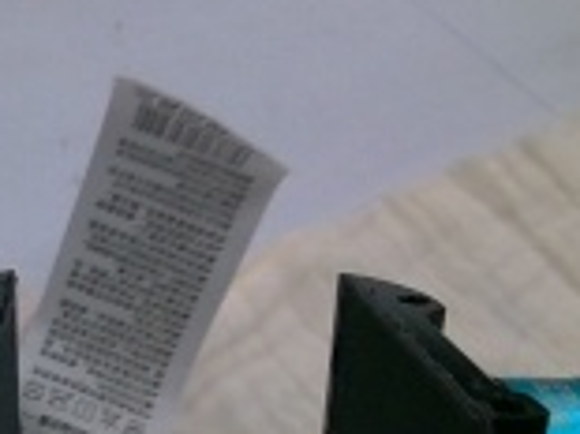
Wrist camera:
camera-to-pixel (275, 181) distance:
13.1 cm
depth of pixel (84, 364):
14.0 cm
depth at pixel (540, 252):
23.3 cm
camera range to pixel (215, 387):
16.6 cm
pixel (447, 35) camera depth:
28.9 cm
sensor-to-pixel (413, 35) distance:
28.2 cm
pixel (353, 24) distance from lens:
27.5 cm
